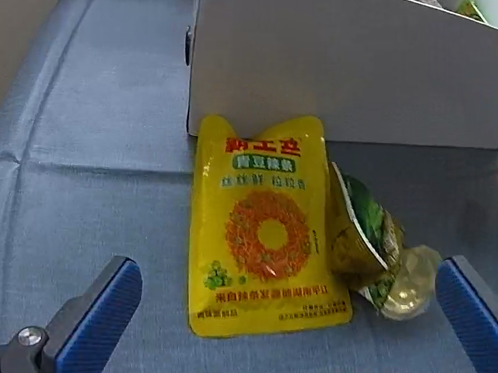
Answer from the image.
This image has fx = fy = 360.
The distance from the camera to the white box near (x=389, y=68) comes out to 20 cm.
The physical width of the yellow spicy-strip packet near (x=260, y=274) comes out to 8 cm.
